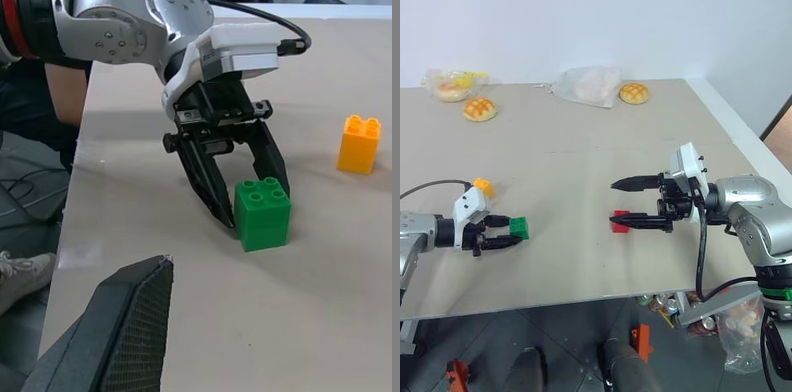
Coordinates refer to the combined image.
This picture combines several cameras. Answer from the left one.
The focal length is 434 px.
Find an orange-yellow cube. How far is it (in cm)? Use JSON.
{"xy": [359, 145], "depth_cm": 36.3}
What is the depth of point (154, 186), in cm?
34.7
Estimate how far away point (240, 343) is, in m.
0.235
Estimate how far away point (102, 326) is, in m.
0.068
